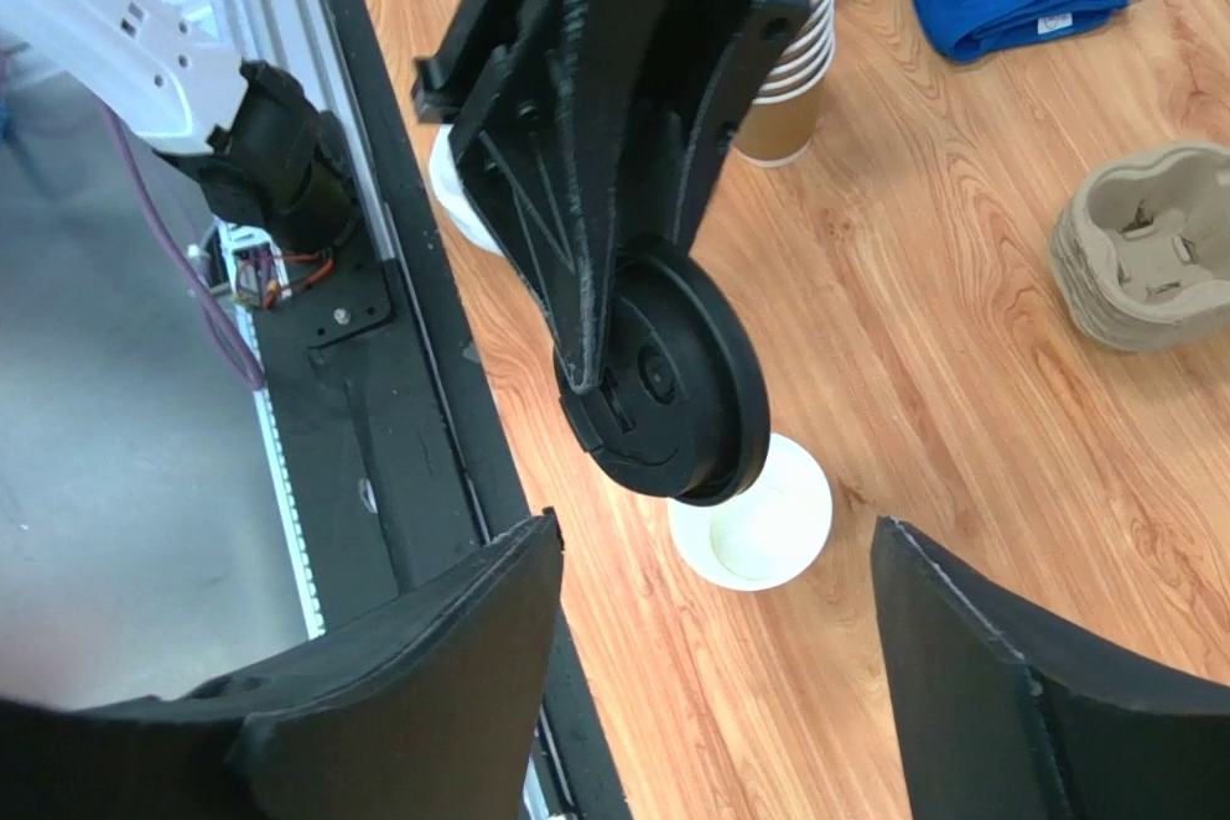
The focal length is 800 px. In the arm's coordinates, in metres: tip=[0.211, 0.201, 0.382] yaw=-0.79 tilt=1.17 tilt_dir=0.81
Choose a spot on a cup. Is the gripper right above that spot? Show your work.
Cup: at (752, 540)
Going straight down, the gripper lands at: (758, 635)
Offset right in the image ~ -0.001 m
Offset up in the image ~ 0.046 m
Image right, in the arm's axes = (cos(yaw), sin(yaw)) = (cos(-0.79), sin(-0.79)) = (0.704, -0.710)
Image up, in the arm's axes = (-sin(yaw), cos(yaw)) = (0.710, 0.704)
Move = offset right * image right + offset up * image up = -0.001 * (0.704, -0.710) + 0.046 * (0.710, 0.704) = (0.032, 0.033) m
Target = tip + move = (0.211, 0.201) + (0.032, 0.033) = (0.243, 0.234) m
Length of the move = sqrt(0.032**2 + 0.033**2) = 0.046 m
Lined up (within 0.02 m)? 0.046 >= 0.02, so no
